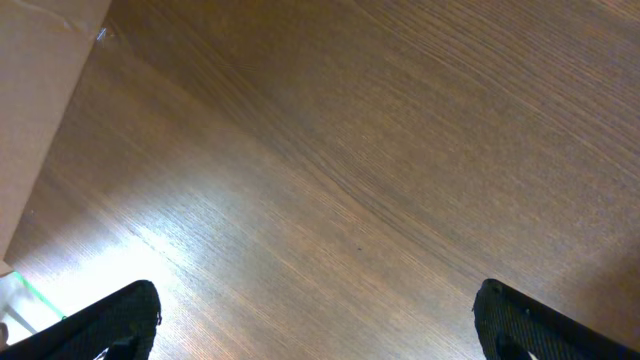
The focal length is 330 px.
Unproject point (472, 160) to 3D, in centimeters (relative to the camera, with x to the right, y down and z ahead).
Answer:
(14.9, -2.0, 31.9)

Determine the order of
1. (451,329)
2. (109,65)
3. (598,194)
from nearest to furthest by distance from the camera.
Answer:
(598,194) → (451,329) → (109,65)

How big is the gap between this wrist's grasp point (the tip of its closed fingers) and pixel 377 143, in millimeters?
263

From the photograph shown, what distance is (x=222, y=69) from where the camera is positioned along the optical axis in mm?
376

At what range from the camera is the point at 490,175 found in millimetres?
317

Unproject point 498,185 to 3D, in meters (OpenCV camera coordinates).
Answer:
(0.173, 0.005, 0.316)

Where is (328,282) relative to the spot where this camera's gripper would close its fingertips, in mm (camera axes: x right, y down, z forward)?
(8, 83, 275)

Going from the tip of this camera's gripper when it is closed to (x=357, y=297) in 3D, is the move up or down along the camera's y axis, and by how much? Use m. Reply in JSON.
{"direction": "down", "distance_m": 0.097}

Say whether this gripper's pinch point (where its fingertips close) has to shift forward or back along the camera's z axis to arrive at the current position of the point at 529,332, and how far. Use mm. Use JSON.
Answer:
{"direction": "back", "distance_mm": 24}

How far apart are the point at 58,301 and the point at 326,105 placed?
494mm

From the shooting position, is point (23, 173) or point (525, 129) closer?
point (525, 129)

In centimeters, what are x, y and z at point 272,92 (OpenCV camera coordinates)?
(-5.5, -9.8, 36.3)

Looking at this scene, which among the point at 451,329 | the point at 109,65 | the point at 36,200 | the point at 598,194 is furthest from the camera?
the point at 36,200

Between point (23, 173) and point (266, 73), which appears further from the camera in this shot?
point (23, 173)

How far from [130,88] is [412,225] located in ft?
1.251

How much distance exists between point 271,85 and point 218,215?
0.168m

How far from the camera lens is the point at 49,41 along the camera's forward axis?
43.1 cm

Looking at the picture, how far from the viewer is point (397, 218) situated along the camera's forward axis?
1.126 ft

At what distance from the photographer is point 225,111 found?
380mm

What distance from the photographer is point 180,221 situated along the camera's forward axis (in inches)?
16.18

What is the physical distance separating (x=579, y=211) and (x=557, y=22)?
0.175 meters

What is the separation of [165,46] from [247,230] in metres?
0.244

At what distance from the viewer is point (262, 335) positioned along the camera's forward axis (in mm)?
399

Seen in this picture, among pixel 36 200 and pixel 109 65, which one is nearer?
pixel 109 65

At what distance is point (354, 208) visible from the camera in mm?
354

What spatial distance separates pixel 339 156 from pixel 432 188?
102 millimetres

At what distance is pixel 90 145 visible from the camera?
43.4cm
